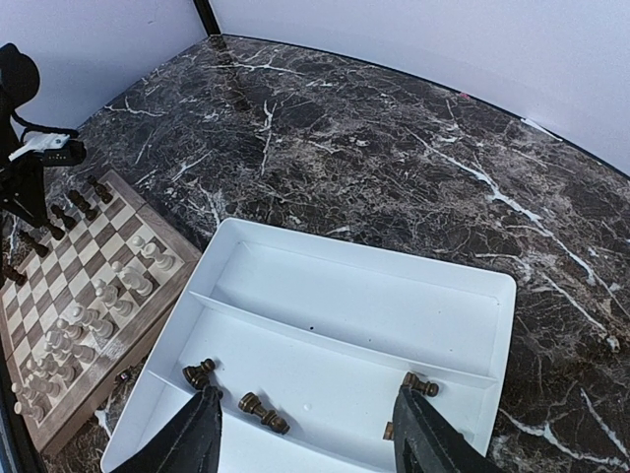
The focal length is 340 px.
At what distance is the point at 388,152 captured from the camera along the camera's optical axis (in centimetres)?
37.6

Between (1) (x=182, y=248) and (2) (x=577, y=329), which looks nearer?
(2) (x=577, y=329)

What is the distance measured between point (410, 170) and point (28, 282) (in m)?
0.523

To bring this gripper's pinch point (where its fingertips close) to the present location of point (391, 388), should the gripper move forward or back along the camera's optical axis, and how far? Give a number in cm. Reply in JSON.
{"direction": "forward", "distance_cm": 13.9}

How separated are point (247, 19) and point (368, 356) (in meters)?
0.781

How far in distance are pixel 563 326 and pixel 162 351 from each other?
1.135ft

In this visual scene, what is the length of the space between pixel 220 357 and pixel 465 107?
41.8 centimetres

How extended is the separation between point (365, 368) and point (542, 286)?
6.85 inches

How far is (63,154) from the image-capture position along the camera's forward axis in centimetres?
31.3

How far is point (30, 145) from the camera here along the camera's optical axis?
0.296 m

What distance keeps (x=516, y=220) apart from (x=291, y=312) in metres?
0.235

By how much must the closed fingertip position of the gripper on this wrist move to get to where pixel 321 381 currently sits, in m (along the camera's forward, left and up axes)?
(0.153, -0.012, -0.061)

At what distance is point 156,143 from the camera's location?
0.505 m

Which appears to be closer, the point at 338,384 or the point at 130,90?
the point at 338,384

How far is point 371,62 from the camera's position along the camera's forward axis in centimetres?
53.5

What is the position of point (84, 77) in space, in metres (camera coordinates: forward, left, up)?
(0.651, 0.553, 0.398)

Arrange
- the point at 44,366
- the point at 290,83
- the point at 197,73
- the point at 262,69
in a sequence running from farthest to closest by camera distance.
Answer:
the point at 197,73 → the point at 262,69 → the point at 290,83 → the point at 44,366

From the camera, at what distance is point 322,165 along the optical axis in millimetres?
386

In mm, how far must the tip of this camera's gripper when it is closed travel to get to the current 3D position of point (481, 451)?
158

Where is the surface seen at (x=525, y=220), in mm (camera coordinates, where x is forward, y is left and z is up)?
(287, -218, 17)

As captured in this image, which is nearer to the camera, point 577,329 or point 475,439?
point 475,439

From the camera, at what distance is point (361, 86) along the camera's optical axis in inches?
18.39

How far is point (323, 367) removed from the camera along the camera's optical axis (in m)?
0.254

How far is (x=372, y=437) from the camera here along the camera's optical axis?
21.5 centimetres

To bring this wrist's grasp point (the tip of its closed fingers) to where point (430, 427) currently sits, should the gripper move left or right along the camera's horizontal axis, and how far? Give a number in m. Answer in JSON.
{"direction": "right", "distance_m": 0.030}

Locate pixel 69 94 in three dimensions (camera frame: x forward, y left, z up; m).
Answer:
(0.644, 0.588, 0.355)

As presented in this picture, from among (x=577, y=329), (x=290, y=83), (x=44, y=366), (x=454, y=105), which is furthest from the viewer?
(x=290, y=83)
